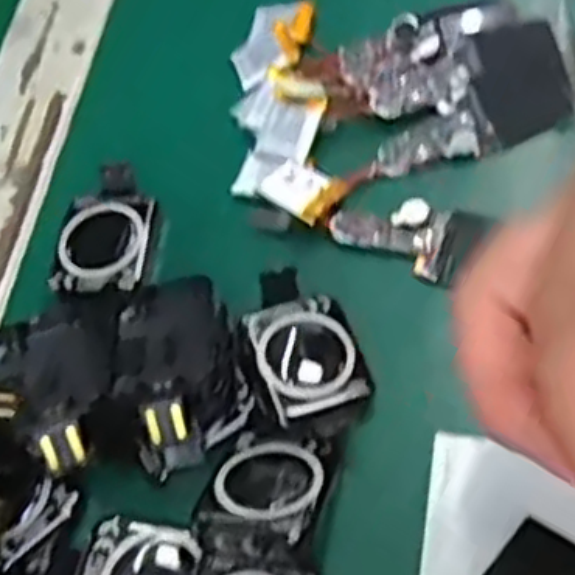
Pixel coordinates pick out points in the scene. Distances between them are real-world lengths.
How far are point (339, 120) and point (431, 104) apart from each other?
33mm

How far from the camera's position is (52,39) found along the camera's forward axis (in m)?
0.40

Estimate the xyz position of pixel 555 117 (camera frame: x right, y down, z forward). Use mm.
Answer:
(95, -60, 333)

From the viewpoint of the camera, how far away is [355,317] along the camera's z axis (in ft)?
1.00

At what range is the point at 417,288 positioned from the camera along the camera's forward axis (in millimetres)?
310

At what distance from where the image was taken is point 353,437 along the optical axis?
290 millimetres

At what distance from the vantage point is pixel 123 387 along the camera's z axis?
0.28 metres

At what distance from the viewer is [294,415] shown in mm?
288

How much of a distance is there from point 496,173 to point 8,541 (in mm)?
186

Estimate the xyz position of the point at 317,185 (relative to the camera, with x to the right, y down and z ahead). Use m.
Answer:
(0.010, -0.035, 0.327)

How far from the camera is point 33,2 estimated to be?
0.41 m

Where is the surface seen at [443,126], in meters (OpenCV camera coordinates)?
(0.054, -0.056, 0.330)

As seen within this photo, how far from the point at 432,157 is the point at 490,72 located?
0.126 feet

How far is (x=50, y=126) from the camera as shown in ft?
1.25

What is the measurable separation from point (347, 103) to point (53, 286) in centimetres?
11.7

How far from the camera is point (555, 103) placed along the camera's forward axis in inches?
13.13
